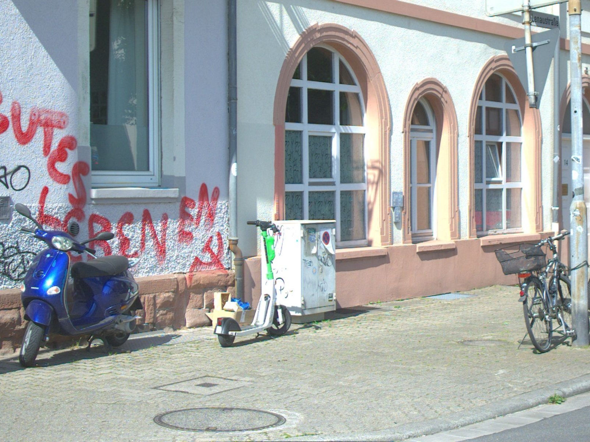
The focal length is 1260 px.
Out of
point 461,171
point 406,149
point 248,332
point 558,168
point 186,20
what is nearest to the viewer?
point 248,332

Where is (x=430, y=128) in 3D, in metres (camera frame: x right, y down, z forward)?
(1.89, -1.28, 17.66)

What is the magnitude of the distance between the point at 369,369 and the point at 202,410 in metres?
2.21

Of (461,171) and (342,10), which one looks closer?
(342,10)

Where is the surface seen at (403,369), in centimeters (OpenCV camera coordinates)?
(92, 126, 1074)

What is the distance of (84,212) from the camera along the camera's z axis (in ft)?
38.8

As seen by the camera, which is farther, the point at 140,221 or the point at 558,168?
the point at 558,168

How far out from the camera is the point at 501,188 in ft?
63.5

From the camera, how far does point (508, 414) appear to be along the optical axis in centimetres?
890

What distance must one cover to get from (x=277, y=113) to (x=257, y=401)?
562 cm

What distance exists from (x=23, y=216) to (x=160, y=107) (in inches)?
93.4

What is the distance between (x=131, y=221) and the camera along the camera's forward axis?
40.8ft

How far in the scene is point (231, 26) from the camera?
13578 mm

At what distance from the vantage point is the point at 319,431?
821 centimetres

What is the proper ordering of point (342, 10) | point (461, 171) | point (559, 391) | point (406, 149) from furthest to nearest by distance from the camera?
point (461, 171), point (406, 149), point (342, 10), point (559, 391)

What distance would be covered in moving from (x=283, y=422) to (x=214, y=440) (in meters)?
0.80

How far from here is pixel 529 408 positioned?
357 inches

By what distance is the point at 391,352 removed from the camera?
1177 cm

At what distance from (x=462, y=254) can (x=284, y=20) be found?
5003mm

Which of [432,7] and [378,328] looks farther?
[432,7]

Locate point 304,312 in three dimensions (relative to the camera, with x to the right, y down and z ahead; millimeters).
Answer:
(103, 983, 13626)

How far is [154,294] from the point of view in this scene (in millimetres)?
12598

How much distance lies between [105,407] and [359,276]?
7110 millimetres
